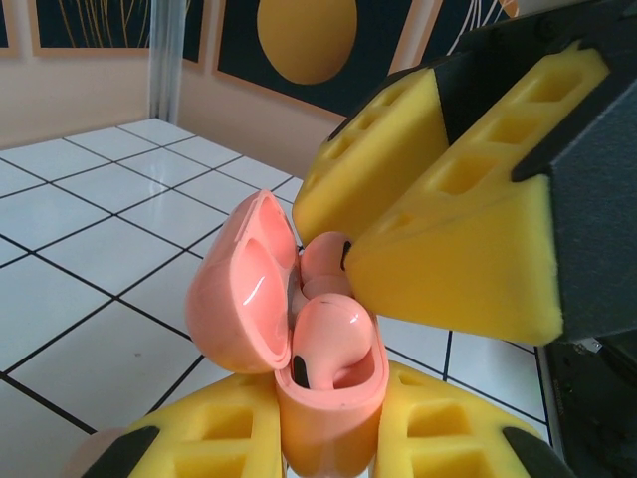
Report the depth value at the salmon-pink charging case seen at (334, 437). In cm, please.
6.7

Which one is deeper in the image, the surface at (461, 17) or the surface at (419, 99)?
surface at (461, 17)

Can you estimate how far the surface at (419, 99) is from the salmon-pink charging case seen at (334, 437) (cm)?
9.4

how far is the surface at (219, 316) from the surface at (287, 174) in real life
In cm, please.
63.2

